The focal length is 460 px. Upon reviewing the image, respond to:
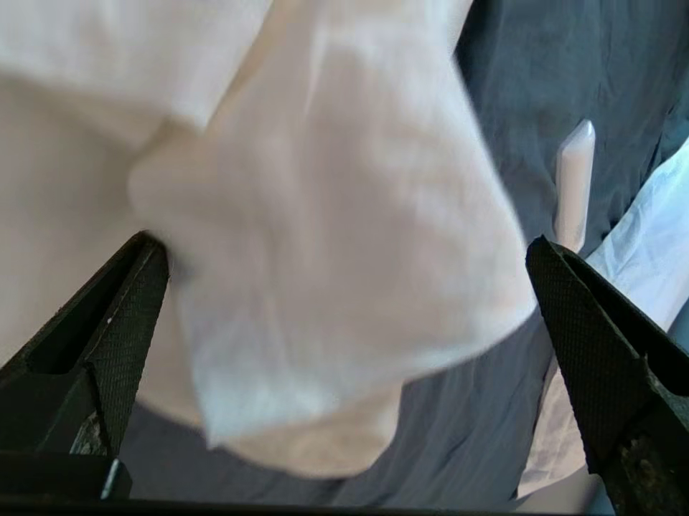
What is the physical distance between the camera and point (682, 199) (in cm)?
83.3

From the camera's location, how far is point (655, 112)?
0.728 meters

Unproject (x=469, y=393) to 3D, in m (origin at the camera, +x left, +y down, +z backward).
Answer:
(-0.121, 0.133, -0.466)

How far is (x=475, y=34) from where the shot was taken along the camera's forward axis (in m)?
0.237

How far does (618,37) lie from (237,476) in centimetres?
52.5

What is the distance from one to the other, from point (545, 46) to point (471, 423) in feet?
1.204

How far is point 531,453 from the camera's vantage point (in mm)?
818

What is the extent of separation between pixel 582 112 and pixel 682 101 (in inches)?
23.00

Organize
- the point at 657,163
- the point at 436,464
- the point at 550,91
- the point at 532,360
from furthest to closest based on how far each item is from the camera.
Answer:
1. the point at 657,163
2. the point at 532,360
3. the point at 436,464
4. the point at 550,91

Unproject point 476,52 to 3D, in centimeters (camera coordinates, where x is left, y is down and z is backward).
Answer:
(-6.6, -10.3, -24.0)

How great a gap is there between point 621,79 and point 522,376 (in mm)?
363

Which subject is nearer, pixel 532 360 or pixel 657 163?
pixel 532 360

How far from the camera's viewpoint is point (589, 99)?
0.467m

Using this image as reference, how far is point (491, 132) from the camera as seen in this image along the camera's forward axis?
31.6 cm

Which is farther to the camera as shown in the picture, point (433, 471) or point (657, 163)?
point (657, 163)

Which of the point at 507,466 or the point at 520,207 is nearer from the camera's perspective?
the point at 520,207

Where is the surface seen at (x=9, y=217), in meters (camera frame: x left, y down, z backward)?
(0.086, -0.010, -0.113)

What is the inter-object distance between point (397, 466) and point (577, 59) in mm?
379

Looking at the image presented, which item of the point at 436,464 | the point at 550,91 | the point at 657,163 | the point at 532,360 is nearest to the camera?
the point at 550,91

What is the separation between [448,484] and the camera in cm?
54.7

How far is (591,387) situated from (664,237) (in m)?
0.795

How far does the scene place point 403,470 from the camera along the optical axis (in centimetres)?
43.1

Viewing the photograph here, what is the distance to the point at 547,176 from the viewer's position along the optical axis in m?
0.443
